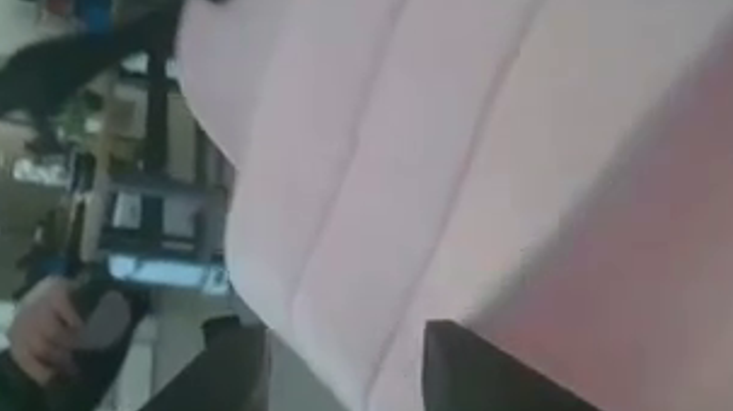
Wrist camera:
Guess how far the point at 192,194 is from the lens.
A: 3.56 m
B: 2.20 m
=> A
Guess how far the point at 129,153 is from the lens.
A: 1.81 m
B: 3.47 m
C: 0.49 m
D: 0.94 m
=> B
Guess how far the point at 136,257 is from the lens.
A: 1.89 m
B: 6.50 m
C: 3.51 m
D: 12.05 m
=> C
